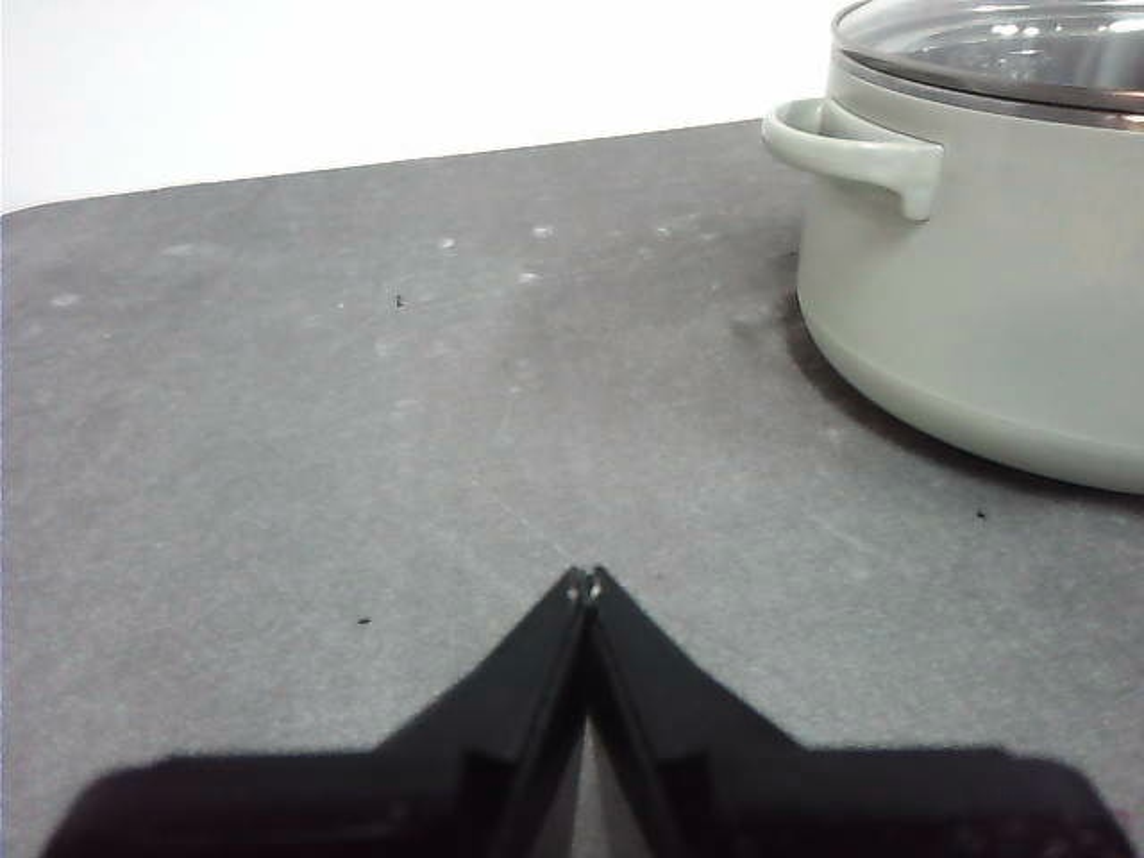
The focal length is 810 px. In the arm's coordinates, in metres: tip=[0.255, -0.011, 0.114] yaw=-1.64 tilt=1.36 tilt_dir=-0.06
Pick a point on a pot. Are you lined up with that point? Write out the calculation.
Pot: at (984, 267)
Going straight down, the gripper lands: below the picture
Gap right in the picture ≈ 0.128 m
Gap up in the picture ≈ 0.150 m
Picture right, in the arm's axes = (cos(yaw), sin(yaw)) = (cos(-1.64), sin(-1.64)) = (-0.069, -0.998)
Picture up, in the arm's axes = (-sin(yaw), cos(yaw)) = (0.998, -0.069)
Move = gap right * picture right + gap up * picture up = 0.128 * (-0.069, -0.998) + 0.150 * (0.998, -0.069) = (0.141, -0.138) m
Goal = tip + move = (0.255, -0.011) + (0.141, -0.138) = (0.396, -0.149) m
Length of the move = sqrt(0.141^2 + (-0.138)^2) = 0.197 m
Lined up (within 0.02 m)? 0.197 >= 0.02, so no
